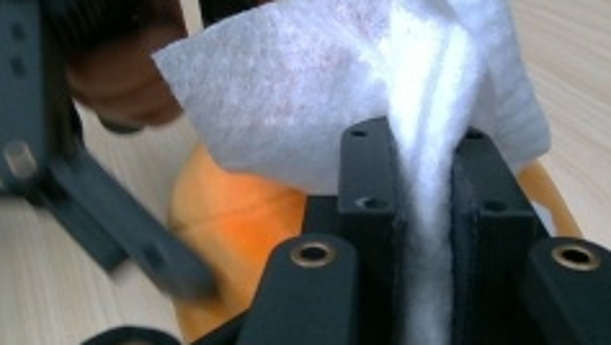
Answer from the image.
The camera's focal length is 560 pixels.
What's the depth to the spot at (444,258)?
8.4 cm

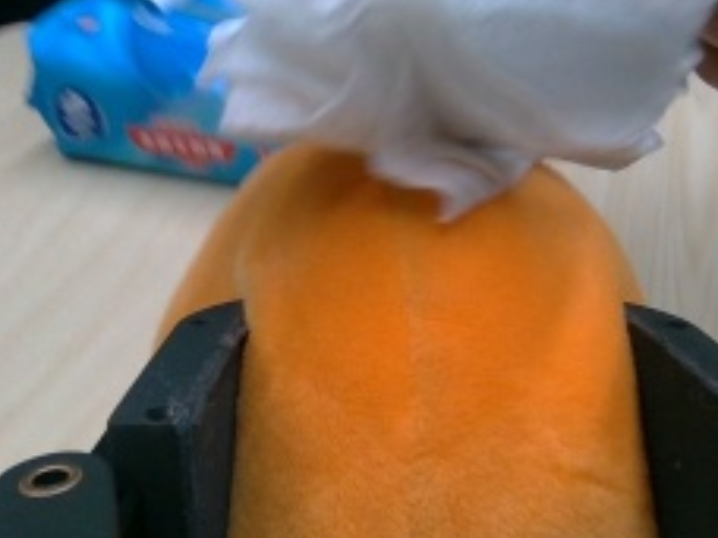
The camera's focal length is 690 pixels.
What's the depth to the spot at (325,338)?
8.7 cm

